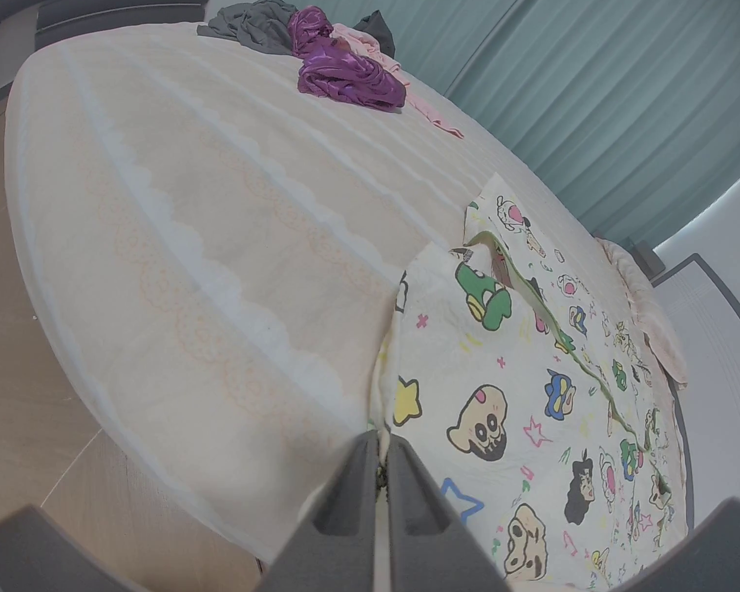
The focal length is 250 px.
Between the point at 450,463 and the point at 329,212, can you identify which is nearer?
the point at 450,463

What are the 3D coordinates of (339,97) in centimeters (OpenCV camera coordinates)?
(-4.5, -27.4, 29.5)

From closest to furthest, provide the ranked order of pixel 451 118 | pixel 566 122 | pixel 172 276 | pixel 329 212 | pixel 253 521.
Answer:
pixel 253 521
pixel 172 276
pixel 329 212
pixel 451 118
pixel 566 122

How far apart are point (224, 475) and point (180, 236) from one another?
0.342 ft

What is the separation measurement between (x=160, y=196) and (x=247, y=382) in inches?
4.27

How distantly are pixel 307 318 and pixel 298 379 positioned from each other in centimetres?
2.8

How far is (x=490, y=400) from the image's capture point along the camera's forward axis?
12.7 cm

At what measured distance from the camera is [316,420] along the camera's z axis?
0.296ft

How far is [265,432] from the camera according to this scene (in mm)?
81

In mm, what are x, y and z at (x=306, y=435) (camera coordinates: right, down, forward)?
(-24, 52, 85)

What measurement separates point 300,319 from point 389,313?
46 millimetres

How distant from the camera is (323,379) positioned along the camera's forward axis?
100 millimetres

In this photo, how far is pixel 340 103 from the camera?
30.1 cm

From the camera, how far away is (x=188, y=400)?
0.076 meters

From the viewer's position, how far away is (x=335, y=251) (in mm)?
140

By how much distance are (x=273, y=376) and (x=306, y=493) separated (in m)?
0.046

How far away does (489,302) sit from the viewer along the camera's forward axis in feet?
0.475

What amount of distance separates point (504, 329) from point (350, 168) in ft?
0.572

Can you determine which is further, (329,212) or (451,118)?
(451,118)

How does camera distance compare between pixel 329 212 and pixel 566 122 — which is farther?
pixel 566 122

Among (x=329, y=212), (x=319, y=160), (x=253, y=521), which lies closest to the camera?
(x=253, y=521)

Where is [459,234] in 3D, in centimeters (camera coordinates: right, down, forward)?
(8.4, -5.8, 22.6)

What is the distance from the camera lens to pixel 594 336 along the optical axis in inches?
10.49
